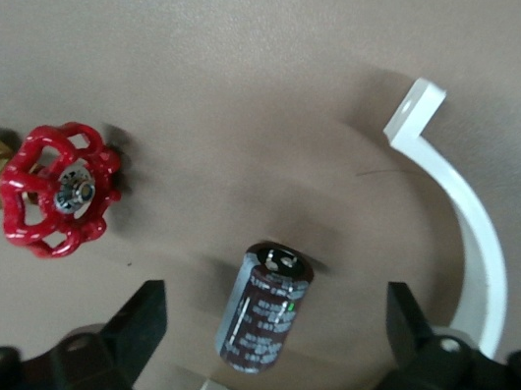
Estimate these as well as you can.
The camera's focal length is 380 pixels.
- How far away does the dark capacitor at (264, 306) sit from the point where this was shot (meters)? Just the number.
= 0.153
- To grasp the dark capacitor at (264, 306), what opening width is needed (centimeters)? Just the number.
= 2.9
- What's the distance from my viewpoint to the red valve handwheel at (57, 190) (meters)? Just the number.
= 0.128
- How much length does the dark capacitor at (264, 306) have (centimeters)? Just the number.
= 5.5
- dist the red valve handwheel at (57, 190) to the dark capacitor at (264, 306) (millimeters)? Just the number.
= 87
